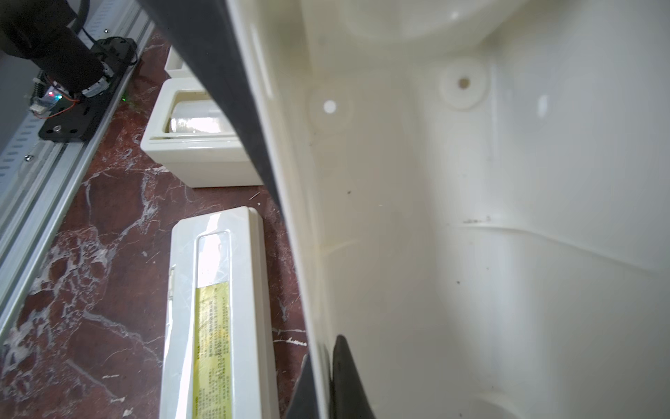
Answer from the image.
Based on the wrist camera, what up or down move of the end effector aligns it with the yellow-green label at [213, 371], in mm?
down 103
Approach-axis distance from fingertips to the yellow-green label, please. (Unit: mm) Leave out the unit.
51
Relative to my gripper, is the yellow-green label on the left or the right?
left
